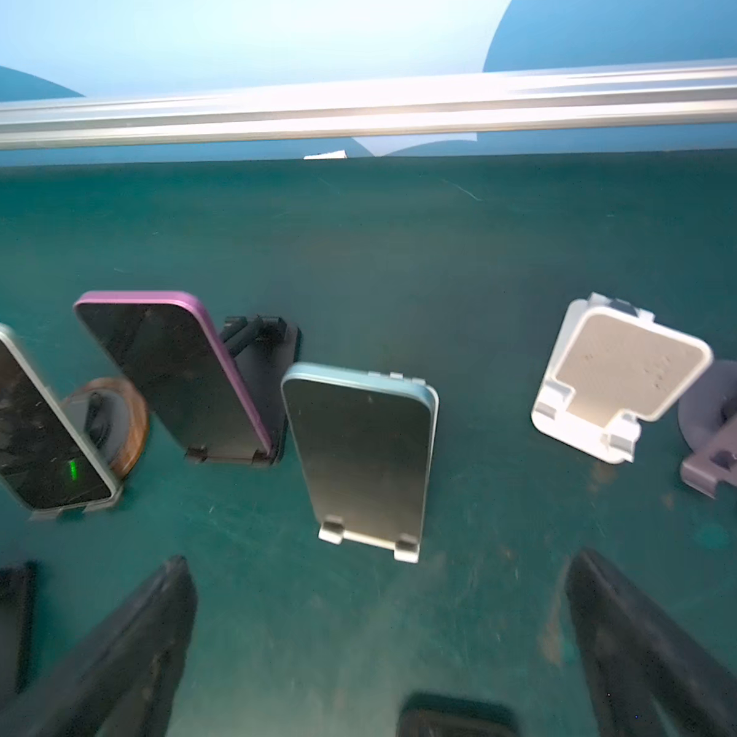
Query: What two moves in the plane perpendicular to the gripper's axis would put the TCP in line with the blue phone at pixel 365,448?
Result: 0.003 m left, 0.039 m down.
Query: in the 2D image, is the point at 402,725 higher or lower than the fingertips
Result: Lower.
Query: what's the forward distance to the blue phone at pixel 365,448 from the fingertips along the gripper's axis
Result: Roughly 0.098 m.
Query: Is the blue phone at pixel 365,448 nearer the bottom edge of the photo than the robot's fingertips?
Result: No.
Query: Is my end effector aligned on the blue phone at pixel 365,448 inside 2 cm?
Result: No.
